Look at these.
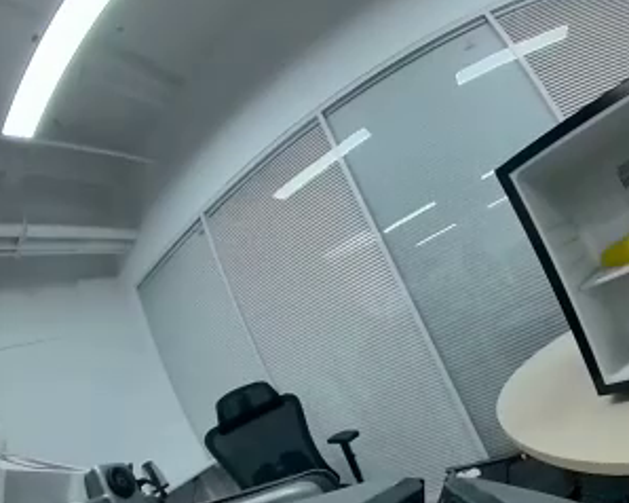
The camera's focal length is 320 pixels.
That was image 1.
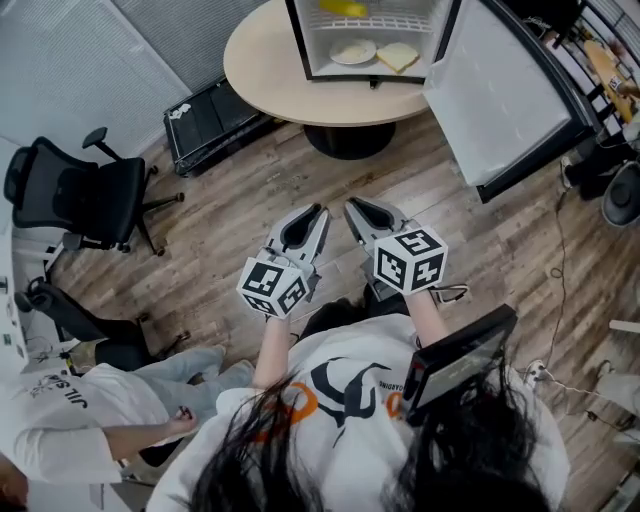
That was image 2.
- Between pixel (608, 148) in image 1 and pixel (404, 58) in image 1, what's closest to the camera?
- pixel (608, 148) in image 1
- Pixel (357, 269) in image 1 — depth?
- about 5.7ft
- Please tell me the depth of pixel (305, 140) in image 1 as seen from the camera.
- about 6.6ft
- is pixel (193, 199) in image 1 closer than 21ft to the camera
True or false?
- true
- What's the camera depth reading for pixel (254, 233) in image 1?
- about 7.2ft
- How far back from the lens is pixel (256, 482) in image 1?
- about 4.4ft
